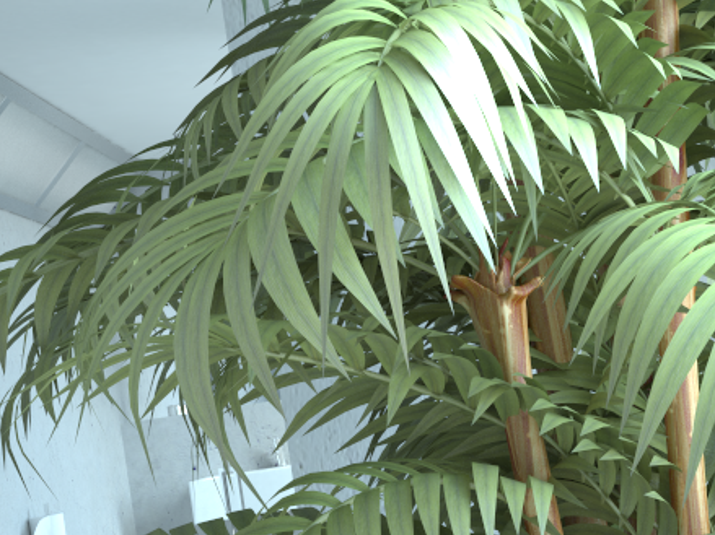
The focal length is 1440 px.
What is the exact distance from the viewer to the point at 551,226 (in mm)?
973

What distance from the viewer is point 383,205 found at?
53 cm

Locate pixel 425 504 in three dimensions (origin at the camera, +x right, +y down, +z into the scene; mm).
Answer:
(38, 134, 808)

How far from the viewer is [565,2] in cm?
78

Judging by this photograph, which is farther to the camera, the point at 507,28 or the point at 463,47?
the point at 507,28

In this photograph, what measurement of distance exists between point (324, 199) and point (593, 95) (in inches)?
15.6

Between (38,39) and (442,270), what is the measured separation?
5.68ft

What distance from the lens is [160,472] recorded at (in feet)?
6.82

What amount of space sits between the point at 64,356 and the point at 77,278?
0.24 m

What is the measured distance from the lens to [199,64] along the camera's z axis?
6.96ft

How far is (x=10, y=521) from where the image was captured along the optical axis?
2095mm

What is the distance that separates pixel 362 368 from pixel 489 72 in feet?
0.65

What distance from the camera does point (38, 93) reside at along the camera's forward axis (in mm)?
2143

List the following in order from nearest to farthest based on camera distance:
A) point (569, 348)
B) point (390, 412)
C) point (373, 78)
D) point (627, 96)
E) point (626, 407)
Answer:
point (626, 407) < point (373, 78) < point (390, 412) < point (627, 96) < point (569, 348)

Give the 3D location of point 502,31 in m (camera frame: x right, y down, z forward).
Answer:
(0.06, -0.10, 0.61)

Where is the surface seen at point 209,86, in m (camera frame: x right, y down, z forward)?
(-0.21, -0.26, 2.12)

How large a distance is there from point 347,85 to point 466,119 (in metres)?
0.05

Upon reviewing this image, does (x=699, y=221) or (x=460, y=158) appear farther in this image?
(x=699, y=221)

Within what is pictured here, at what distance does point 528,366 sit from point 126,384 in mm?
1263

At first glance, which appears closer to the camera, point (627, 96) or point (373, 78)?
point (373, 78)

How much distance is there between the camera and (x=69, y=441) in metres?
2.10

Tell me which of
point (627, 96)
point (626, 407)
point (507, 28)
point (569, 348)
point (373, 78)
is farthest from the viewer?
point (569, 348)

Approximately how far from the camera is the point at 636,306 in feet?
1.86
